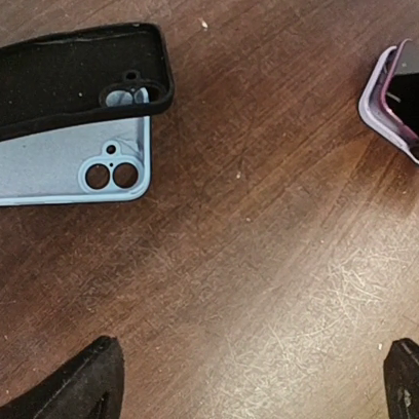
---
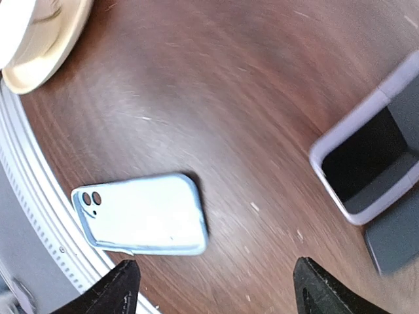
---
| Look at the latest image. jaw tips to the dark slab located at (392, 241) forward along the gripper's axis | 1.5 inches |
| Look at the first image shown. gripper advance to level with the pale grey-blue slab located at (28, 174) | 4.2 inches |
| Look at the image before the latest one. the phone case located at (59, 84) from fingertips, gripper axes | Left 4.8 inches; up 2.6 inches; forward 5.1 inches |
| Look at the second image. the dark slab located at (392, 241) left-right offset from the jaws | Right 6.4 inches |
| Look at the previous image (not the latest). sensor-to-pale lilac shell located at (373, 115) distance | 9.3 inches |
